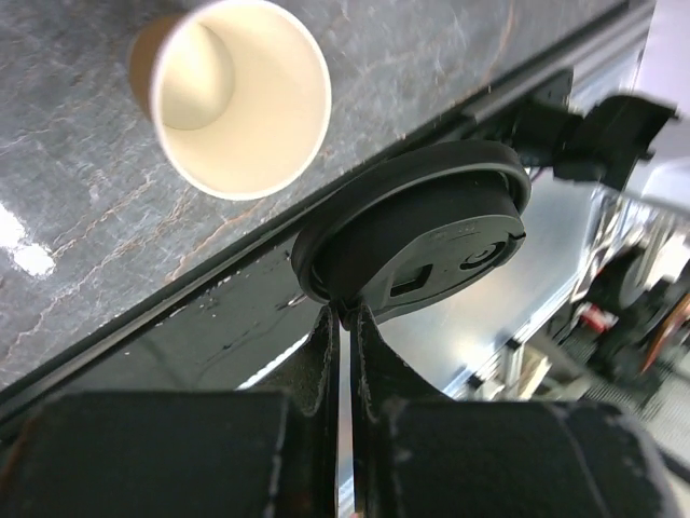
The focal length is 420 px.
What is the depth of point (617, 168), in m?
0.393
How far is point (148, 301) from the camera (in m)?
0.308
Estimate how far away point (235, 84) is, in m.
0.269
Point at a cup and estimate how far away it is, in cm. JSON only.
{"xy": [231, 83], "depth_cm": 26.9}
